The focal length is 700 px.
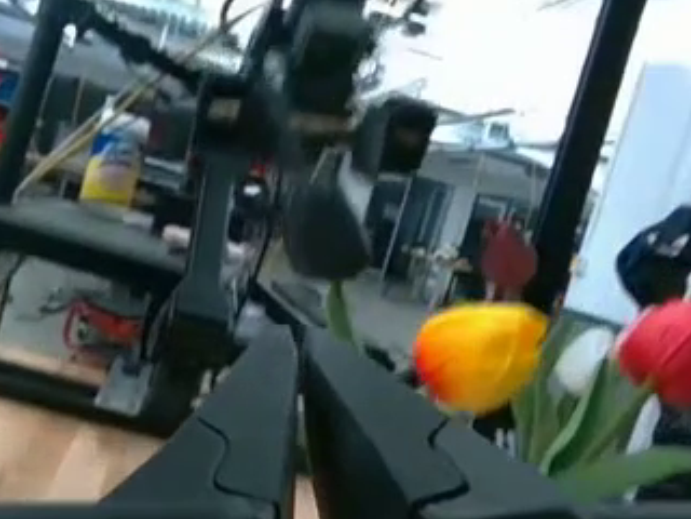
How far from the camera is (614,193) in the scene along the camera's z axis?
3836 mm

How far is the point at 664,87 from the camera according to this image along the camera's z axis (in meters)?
3.76

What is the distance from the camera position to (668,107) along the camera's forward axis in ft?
12.37

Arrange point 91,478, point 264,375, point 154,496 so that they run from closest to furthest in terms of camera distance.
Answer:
point 154,496 < point 264,375 < point 91,478

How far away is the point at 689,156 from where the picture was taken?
379.4 centimetres

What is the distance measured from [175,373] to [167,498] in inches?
30.31

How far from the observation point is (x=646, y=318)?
28.0cm

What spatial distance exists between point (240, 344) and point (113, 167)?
67.4 cm

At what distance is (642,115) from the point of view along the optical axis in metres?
3.77

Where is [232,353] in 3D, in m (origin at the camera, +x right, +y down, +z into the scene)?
(-0.135, 0.110, 0.813)

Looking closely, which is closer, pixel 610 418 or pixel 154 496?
pixel 154 496

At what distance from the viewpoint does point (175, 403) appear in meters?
0.78

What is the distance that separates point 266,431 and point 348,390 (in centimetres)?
1.5

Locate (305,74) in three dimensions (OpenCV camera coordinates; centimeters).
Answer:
(-3.0, -13.0, 49.1)

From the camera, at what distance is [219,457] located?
0.212ft

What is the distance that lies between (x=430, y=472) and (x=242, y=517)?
0.03 meters

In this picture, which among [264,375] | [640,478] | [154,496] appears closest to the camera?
[154,496]

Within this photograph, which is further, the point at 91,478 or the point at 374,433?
the point at 91,478

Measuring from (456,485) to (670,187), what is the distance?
409.9 centimetres

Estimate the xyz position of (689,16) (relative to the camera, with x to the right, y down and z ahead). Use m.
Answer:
(1.711, -1.231, 3.772)

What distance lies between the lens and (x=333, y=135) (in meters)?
0.48

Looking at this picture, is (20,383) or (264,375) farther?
(20,383)

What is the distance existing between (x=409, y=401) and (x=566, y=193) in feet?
2.38
